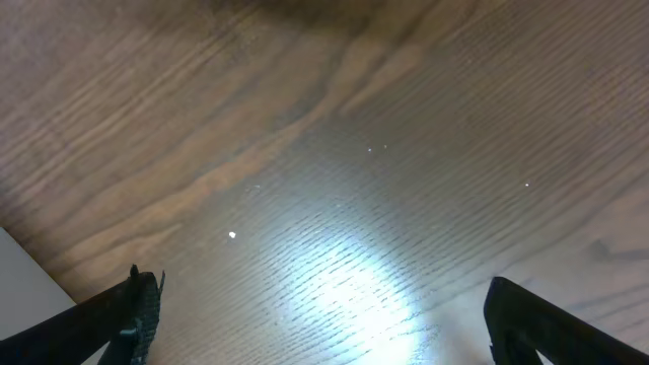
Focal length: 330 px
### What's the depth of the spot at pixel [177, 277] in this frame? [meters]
Roughly 0.247 meters from the viewpoint.

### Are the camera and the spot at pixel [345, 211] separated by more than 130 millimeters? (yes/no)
Yes.

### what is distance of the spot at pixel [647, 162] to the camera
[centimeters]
I'd estimate 22.4 centimeters.

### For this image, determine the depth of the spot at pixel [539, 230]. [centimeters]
I'd estimate 23.6 centimeters.

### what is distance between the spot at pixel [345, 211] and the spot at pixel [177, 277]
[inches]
The distance is about 5.3 inches.

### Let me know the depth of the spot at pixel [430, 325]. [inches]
10.0 inches.

